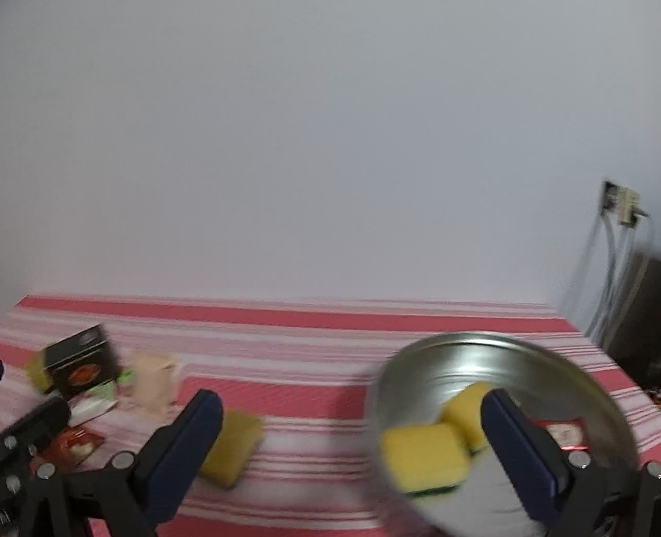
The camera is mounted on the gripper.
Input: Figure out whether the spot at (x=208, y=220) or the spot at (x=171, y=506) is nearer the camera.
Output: spot at (x=171, y=506)
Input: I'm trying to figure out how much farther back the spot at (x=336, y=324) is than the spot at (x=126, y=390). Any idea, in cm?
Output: 18.9
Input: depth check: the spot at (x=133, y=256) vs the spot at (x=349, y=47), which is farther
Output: spot at (x=133, y=256)
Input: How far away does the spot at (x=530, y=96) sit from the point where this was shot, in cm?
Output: 42.5
